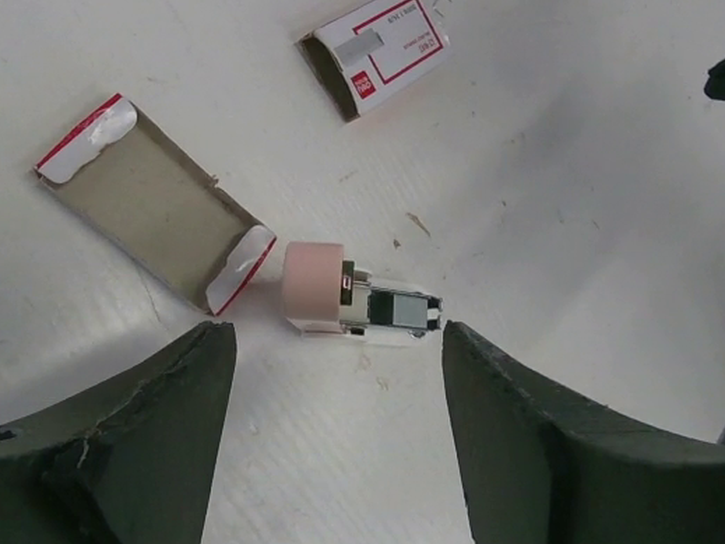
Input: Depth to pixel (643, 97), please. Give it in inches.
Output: The depth is 14.3in.
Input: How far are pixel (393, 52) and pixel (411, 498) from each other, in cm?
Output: Close to 19.0cm.
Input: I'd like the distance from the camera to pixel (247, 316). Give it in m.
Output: Approximately 0.201m.
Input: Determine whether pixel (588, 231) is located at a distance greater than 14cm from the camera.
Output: yes
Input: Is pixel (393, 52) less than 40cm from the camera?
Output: yes
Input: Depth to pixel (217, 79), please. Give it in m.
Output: 0.206m from the camera.
